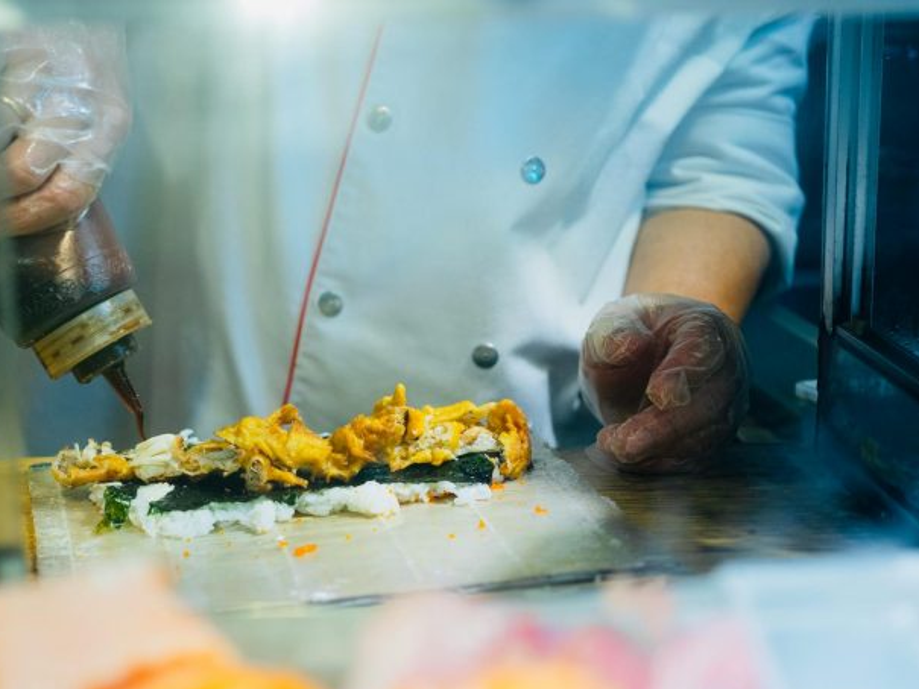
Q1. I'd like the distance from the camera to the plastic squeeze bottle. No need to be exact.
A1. Close to 0.83 m.

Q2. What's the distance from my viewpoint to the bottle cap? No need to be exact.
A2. It's roughly 0.85 m from the lens.

